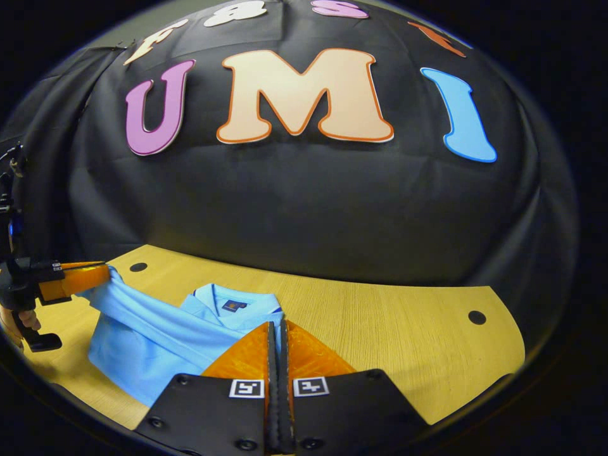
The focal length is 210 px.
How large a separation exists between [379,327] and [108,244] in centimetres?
88.4

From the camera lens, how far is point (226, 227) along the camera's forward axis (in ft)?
1.44

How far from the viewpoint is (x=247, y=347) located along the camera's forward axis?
9.5 centimetres

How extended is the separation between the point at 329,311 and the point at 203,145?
1.522 feet

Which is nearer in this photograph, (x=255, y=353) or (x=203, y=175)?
(x=255, y=353)

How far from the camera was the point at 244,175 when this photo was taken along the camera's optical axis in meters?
0.39

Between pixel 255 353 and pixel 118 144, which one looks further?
pixel 118 144

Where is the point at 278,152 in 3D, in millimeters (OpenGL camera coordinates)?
(-47, 169, -373)

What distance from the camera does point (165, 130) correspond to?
0.35m

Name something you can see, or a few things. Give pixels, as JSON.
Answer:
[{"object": "shirt", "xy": [144, 335]}]

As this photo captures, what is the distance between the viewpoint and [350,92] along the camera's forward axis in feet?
1.07

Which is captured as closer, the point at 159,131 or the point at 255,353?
the point at 255,353

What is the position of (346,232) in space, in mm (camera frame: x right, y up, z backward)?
(87, -11, -411)

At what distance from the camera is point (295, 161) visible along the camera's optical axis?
37.6 centimetres

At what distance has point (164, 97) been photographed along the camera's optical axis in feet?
1.04

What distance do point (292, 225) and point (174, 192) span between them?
302mm

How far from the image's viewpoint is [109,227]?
18.22 inches

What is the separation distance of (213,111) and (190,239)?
0.36 meters
